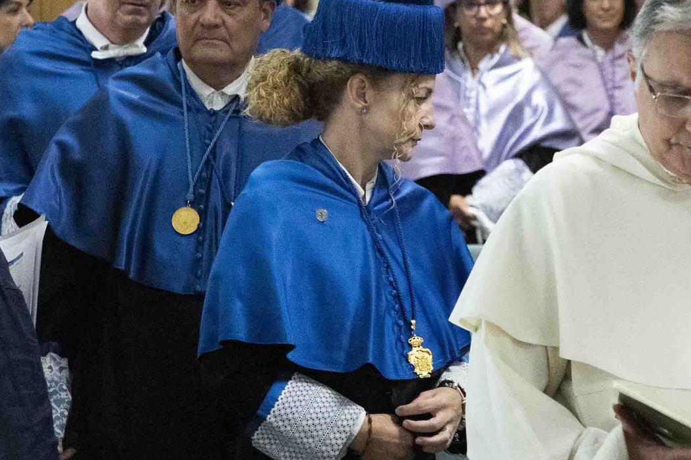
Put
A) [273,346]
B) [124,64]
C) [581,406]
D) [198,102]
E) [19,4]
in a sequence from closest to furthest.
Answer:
[581,406] < [273,346] < [198,102] < [124,64] < [19,4]

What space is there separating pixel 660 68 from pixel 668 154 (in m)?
0.14

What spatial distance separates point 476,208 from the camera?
19.3 feet

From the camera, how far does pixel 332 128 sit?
10.4 ft

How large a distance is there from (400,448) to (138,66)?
114 centimetres

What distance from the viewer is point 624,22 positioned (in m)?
6.88

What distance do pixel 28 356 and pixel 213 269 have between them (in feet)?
1.15

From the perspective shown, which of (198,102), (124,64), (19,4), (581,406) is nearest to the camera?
(581,406)

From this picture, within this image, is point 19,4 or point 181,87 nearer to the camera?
point 181,87

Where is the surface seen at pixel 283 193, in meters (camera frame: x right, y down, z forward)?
(-0.11, -0.06, 3.08)

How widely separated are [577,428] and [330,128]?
0.91 metres

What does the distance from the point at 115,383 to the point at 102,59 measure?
106 cm

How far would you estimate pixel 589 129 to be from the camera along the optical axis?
22.1 feet

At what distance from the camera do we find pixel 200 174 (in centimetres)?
355

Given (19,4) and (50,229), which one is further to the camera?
(19,4)

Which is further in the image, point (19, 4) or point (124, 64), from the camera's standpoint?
point (19, 4)

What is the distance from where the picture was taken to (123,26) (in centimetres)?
425

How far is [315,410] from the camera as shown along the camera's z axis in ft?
9.73

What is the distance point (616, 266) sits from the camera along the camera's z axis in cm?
262

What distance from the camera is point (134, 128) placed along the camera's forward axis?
358cm

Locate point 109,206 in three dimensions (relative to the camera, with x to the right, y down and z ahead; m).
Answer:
(-0.48, -0.05, 3.56)

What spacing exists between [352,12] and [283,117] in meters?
0.23

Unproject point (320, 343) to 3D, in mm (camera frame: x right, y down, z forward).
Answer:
(-44, 198, 3045)
